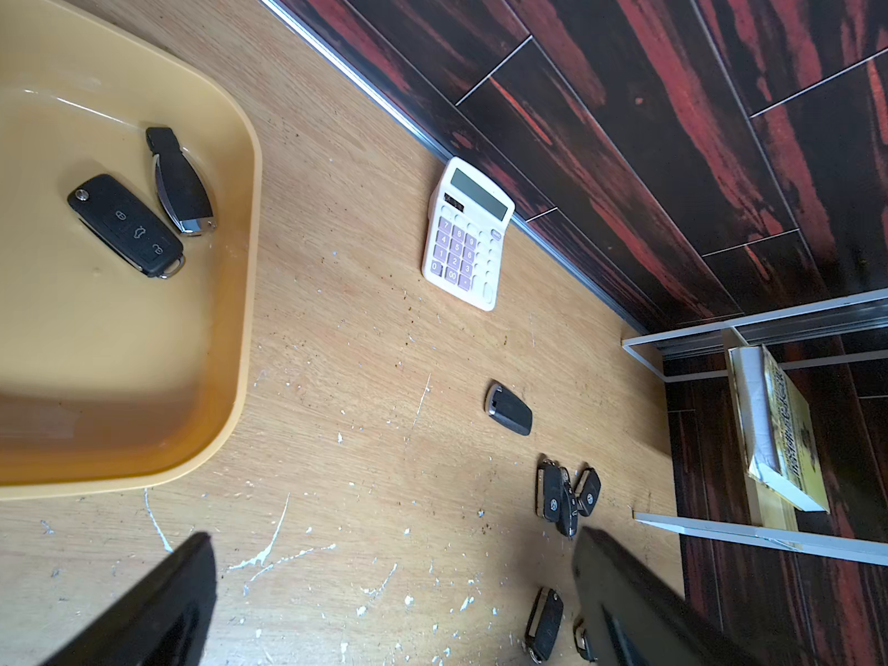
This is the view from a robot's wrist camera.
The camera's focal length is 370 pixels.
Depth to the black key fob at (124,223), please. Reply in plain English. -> From the viewpoint of this photo, the black key fob at (124,223) is 24.9 cm away.
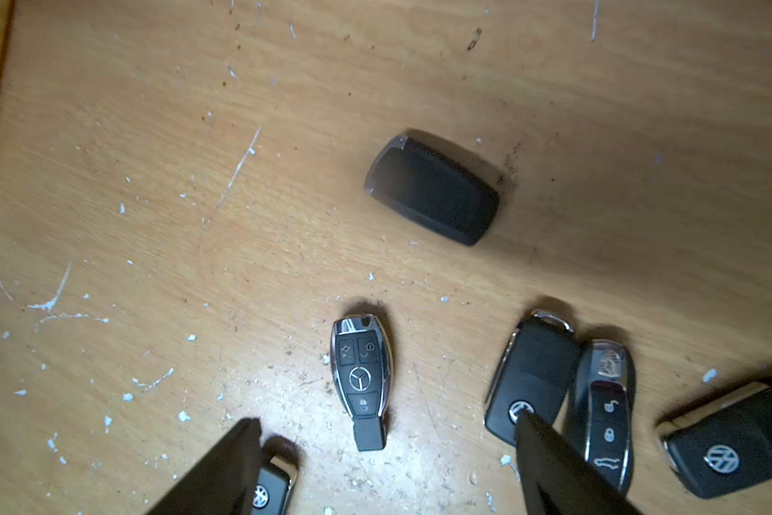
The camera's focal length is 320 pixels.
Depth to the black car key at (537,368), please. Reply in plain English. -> From the viewpoint of this photo, the black car key at (537,368) is 16.4 cm away.
